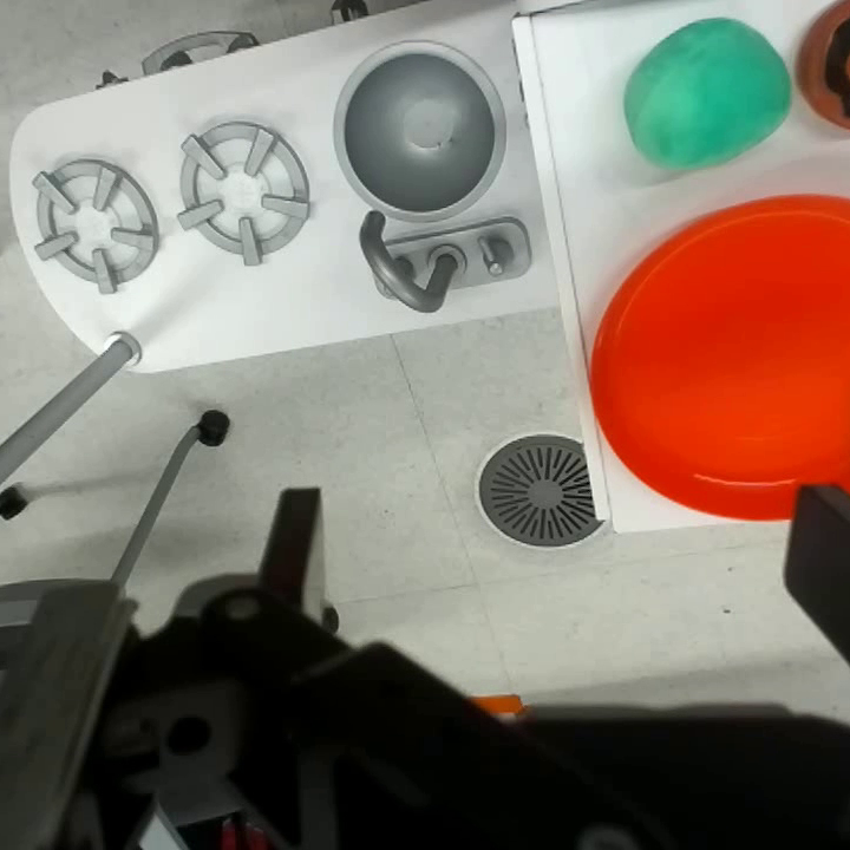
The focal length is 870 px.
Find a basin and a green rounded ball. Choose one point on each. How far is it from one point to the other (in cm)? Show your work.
Basin: at (418, 108), depth ≈ 83.2 cm
Green rounded ball: at (712, 86), depth ≈ 35.7 cm
Difference in the image plane ≈ 20.0 cm
Depth difference = 83.2 − 35.7 = 47.5 cm
Distance = √(difference in the image plane² + depth difference²) = √(20.0² + 47.5²) = 51.5 cm
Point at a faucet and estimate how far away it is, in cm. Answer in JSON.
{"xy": [391, 269], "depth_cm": 71.4}
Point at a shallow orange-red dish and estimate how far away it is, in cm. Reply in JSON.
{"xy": [779, 370], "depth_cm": 45.9}
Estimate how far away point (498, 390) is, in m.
1.446
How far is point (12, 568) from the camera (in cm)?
182.0
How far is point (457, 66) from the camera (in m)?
0.786
